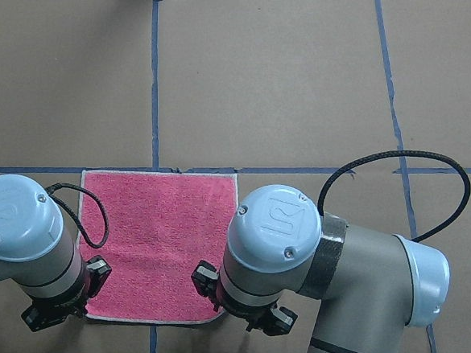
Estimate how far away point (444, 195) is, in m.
0.886
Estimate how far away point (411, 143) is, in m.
0.926
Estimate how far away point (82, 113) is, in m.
0.934
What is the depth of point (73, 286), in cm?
62.7
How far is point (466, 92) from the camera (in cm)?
95.2
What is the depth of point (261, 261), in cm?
48.7
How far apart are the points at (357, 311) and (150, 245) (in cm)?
41.1
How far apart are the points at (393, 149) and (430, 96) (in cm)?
12.0
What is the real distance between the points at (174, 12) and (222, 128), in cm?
25.3
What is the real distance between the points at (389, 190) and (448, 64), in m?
0.278
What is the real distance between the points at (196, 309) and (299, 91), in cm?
42.0
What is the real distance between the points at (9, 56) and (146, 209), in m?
0.378
